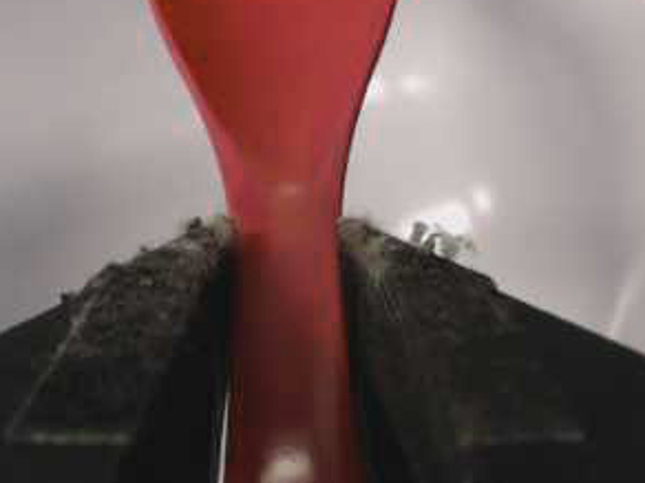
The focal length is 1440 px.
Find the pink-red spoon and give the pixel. (275,93)
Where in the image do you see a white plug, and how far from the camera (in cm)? I can't tell, because I don't see any white plug.
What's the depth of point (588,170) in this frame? 26.4 centimetres.
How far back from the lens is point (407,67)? 29.2 centimetres.
